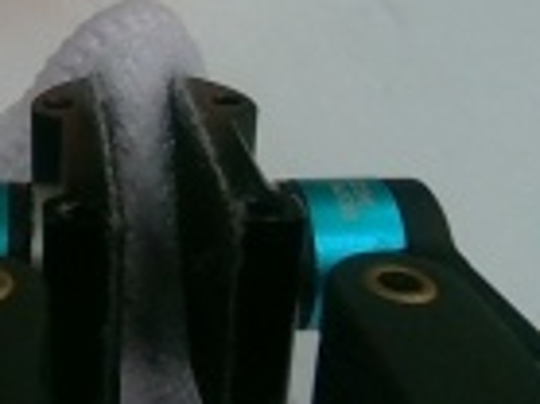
**The cloth at 130,52 — depth?
a: 7 inches
b: 3 inches
c: 11 inches
d: 5 inches**
d: 5 inches

**Please report the distance between the lens and the spot at 464,203.
a: 19 inches
b: 10 inches**
b: 10 inches

**Is the separation between the spot at 40,242 and the camera under 5.3 inches?
a: No
b: Yes**
b: Yes

**Please tell me the depth of the spot at 203,184 as seen from the camera.
a: 4 inches
b: 2 inches**
a: 4 inches

